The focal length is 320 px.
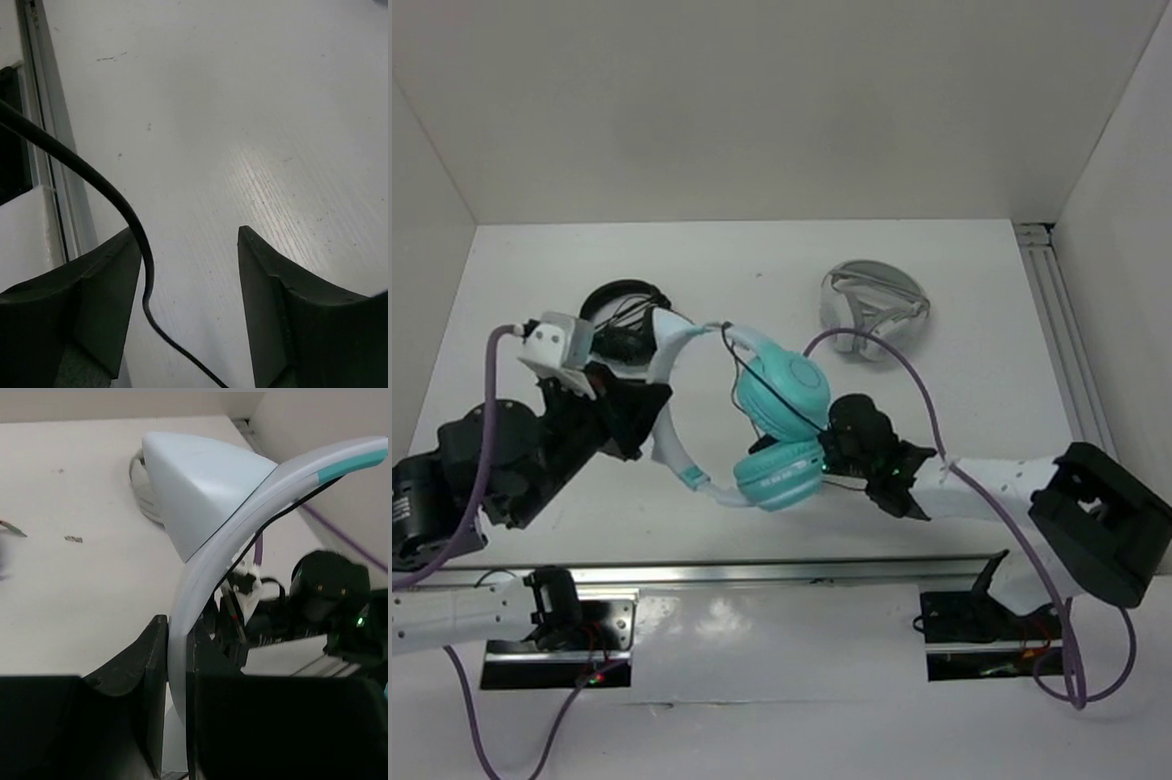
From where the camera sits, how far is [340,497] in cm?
80.9

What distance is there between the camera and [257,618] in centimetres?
35.3

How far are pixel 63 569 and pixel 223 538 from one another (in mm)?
480

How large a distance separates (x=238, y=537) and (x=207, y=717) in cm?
8.6

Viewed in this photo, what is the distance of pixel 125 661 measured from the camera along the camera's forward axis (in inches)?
3.64

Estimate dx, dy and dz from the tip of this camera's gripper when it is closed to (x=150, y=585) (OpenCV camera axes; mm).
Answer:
(-71, -19, 423)

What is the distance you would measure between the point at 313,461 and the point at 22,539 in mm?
543

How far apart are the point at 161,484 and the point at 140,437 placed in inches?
28.19

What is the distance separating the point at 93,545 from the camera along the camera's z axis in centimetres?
57.2

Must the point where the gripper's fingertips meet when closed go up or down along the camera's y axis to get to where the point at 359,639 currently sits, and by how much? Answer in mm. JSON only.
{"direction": "down", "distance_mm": 40}

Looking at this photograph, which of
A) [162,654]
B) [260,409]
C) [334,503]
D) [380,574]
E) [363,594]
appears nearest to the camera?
[162,654]

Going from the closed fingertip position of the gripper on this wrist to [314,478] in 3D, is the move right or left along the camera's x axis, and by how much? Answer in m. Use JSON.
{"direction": "right", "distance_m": 0.047}

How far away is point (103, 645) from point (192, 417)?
2.222ft

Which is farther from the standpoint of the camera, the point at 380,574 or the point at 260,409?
the point at 260,409

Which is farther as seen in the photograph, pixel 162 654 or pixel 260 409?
pixel 260 409

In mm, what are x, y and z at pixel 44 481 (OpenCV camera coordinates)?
(-286, -201, 605)

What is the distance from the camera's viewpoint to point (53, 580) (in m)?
0.516

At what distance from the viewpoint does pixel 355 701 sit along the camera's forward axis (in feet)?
0.109

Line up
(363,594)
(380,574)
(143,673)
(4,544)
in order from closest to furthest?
(143,673) < (363,594) < (4,544) < (380,574)

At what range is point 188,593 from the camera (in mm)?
119

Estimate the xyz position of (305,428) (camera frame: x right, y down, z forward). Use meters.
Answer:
(0.295, -0.414, 0.836)

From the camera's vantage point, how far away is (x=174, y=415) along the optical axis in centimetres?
83.6

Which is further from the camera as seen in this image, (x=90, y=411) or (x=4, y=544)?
(x=90, y=411)

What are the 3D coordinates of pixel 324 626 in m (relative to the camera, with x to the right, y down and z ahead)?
(0.149, 0.047, 0.362)

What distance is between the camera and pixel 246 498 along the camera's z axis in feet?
0.357

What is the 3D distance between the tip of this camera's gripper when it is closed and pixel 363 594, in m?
0.231

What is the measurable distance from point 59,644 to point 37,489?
1.008ft
